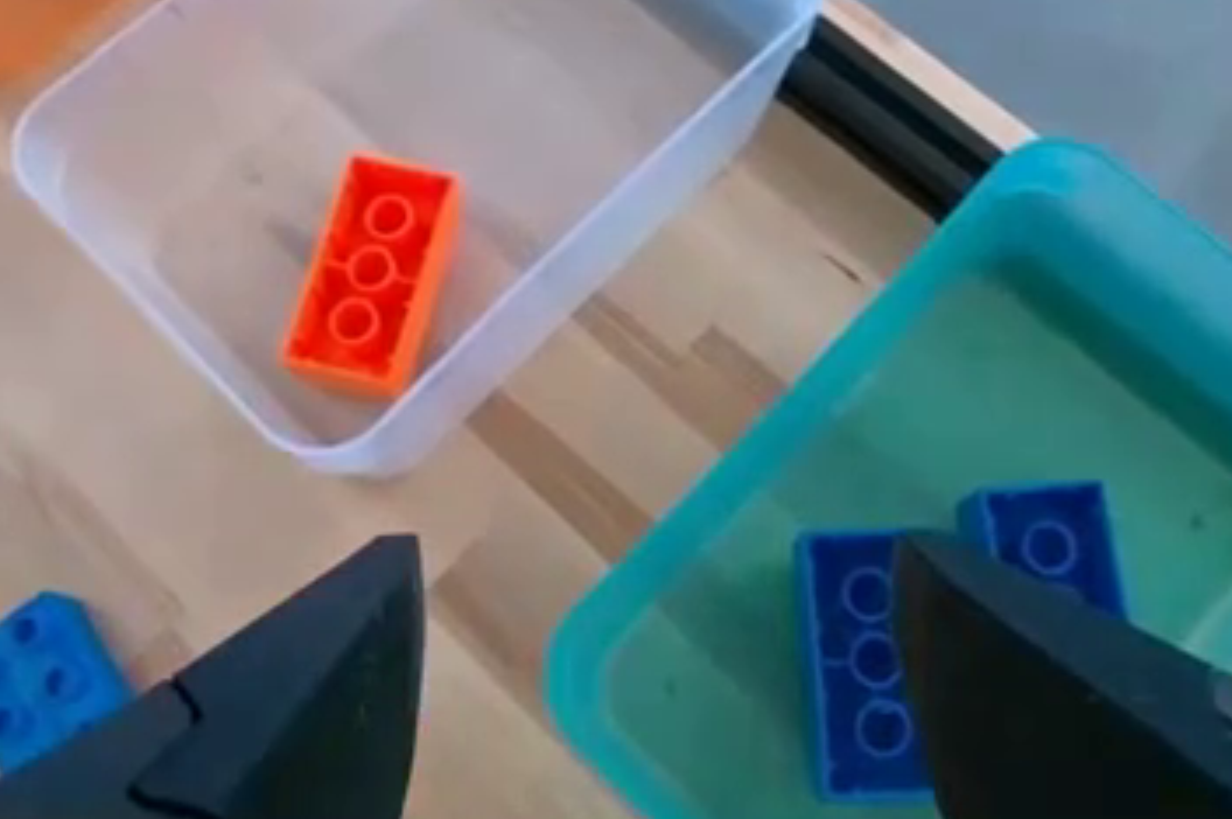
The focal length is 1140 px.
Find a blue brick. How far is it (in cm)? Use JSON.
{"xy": [841, 558], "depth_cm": 28.9}
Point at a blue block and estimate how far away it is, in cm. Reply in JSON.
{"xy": [40, 684], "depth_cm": 28.7}
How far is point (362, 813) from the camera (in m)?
0.084
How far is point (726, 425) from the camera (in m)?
0.323
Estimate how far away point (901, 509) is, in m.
0.312
